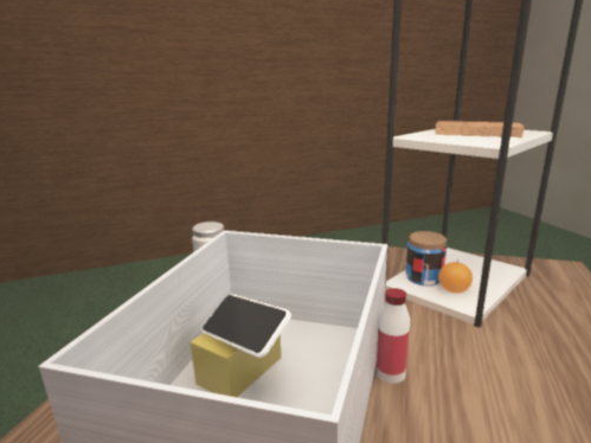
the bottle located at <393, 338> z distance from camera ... 23.3 in
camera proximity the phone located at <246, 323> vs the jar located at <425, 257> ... the phone
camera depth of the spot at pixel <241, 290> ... 31.7 in
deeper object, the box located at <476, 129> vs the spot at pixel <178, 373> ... the box located at <476, 129>
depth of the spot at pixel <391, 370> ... 24.0 in
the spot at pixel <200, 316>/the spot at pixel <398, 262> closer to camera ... the spot at pixel <200, 316>
